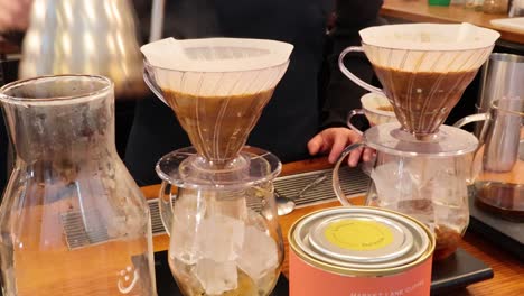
1. Verify: width of the glass pitcher at (420, 179) > 20 centimeters? Reply YES or NO.
NO
2. Looking at the pour-over dripper at (423, 68), how wide is it? Tell me briefly.
Around 12.2 centimeters, I'd say.
3. Tell me the distance between the metal drip tray at (325, 187) and the pour-over dripper at (423, 68). Tell me briefly.
Around 29.7 centimeters.
